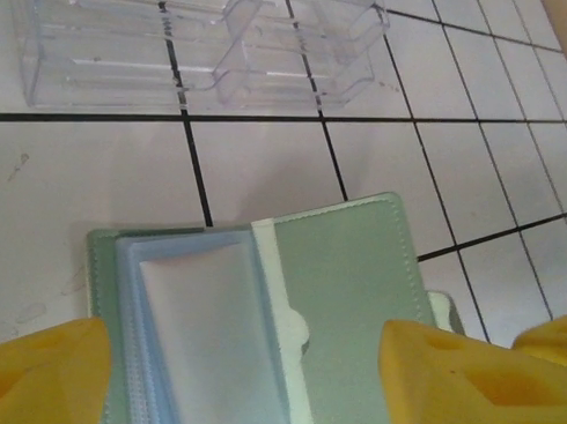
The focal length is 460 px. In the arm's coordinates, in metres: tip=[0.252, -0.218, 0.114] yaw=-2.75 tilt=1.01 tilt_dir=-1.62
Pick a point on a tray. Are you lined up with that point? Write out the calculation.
Tray: pixel (204, 46)
Where the gripper would land if it went straight down: (87, 356)
Gap right in the picture ≈ 0.042 m
Gap up in the picture ≈ 0.162 m
Picture right, in the arm's axes = (cos(yaw), sin(yaw)) = (cos(-2.75), sin(-2.75)) = (-0.924, -0.382)
Picture up, in the arm's axes = (-sin(yaw), cos(yaw)) = (0.382, -0.924)
Move = gap right * picture right + gap up * picture up = 0.042 * (-0.924, -0.382) + 0.162 * (0.382, -0.924) = (0.023, -0.166) m
Target = tip + move = (0.252, -0.218) + (0.023, -0.166) = (0.275, -0.384) m
Length of the move = sqrt(0.023^2 + (-0.166)^2) = 0.168 m
Lined up (within 0.02 m)? 0.168 >= 0.02, so no
